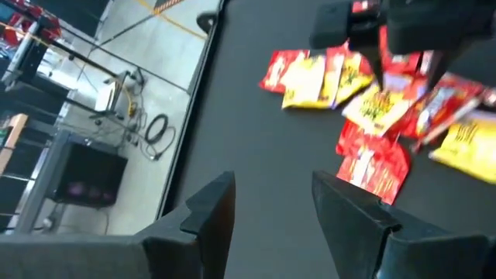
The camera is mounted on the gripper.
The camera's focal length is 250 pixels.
I need the distance from the fingertips to the yellow packet @ column 466, row 152. Use millimeters.
Answer:
252
